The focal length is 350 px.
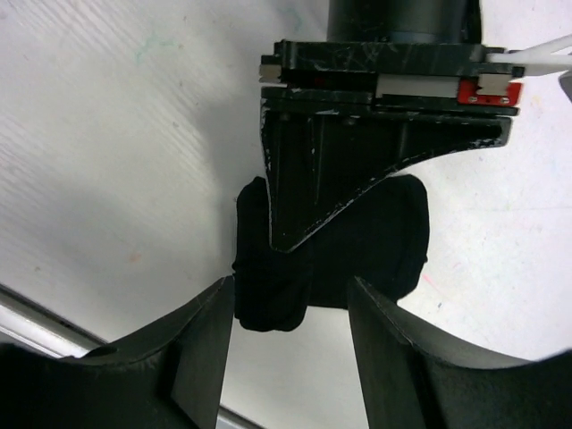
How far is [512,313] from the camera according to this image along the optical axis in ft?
1.233

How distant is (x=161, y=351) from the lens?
72 mm

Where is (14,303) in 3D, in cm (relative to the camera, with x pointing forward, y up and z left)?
(18.4, -4.4, 14.7)

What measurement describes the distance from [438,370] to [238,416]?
0.236 meters

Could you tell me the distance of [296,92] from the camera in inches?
5.44

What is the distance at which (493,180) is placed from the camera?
324 mm

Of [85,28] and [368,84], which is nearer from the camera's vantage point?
[368,84]

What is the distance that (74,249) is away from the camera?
7.54 inches

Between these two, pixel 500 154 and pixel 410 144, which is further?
pixel 500 154

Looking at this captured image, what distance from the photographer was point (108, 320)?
20.6 cm

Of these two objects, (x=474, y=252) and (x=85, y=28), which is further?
(x=474, y=252)

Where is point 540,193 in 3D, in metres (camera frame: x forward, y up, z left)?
(0.358, 0.028, -0.255)

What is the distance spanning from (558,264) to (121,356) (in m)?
0.470

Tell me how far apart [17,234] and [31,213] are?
1.3 cm

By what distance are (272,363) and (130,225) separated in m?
0.142

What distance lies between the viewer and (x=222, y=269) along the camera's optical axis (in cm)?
22.9

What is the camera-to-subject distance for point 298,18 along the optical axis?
217 mm

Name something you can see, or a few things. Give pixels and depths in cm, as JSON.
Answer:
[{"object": "white table", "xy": [106, 134], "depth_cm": 18.7}, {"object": "underwear", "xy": [380, 247], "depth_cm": 24.1}]
